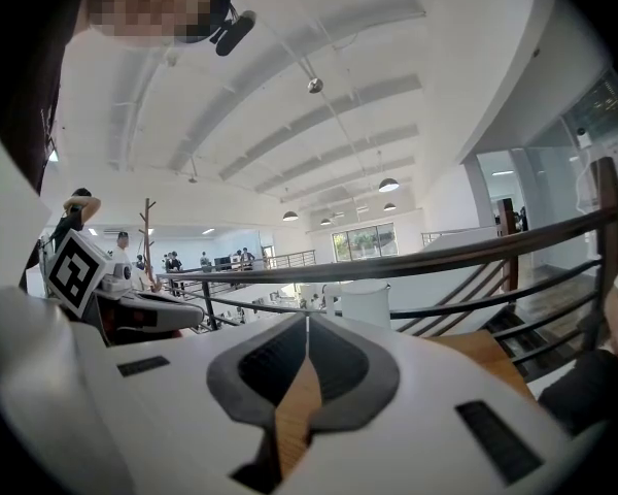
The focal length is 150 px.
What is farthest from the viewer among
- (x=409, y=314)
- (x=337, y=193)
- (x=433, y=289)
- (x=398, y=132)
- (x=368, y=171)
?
(x=337, y=193)

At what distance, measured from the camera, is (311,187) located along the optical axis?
5.971m

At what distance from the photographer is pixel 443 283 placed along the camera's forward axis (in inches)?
61.87

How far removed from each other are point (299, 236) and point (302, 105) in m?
4.728

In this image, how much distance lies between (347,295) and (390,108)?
401.9cm

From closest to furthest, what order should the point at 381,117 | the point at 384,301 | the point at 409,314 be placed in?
1. the point at 384,301
2. the point at 409,314
3. the point at 381,117

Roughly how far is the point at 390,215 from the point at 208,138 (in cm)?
625.1

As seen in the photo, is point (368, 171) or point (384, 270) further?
point (368, 171)

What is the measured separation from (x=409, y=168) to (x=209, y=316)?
6521 mm

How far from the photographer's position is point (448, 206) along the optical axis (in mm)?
2945

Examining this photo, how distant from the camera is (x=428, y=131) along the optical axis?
93.98 inches

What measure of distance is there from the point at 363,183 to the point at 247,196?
4.447 meters

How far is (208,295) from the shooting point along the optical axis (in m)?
1.327

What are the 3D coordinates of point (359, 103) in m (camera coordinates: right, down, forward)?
(0.975, -2.717, 2.178)

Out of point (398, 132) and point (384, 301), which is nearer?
point (384, 301)

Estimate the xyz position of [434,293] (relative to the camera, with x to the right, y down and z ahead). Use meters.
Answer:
(1.586, 0.606, 1.630)

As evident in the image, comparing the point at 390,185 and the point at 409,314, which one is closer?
the point at 409,314

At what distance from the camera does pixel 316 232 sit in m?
6.653

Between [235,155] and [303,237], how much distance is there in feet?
13.302

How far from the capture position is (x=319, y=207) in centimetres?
666.3

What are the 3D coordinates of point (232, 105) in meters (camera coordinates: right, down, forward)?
(-1.311, -2.369, 1.859)

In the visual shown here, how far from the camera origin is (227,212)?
4.756m

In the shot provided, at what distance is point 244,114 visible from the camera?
228.7 centimetres
